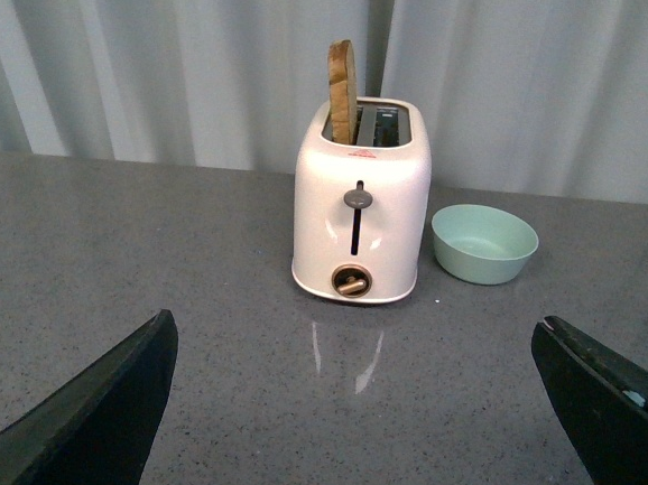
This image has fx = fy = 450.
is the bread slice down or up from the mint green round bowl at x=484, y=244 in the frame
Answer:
Up.
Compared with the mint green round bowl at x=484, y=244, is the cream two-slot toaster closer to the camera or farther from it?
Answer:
Closer.
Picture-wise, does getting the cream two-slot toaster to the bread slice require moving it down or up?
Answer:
Up.
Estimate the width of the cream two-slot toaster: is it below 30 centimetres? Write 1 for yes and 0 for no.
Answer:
1
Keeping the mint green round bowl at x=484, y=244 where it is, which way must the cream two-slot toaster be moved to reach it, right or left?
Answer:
Right.
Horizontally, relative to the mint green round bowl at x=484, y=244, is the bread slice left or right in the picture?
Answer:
Left.
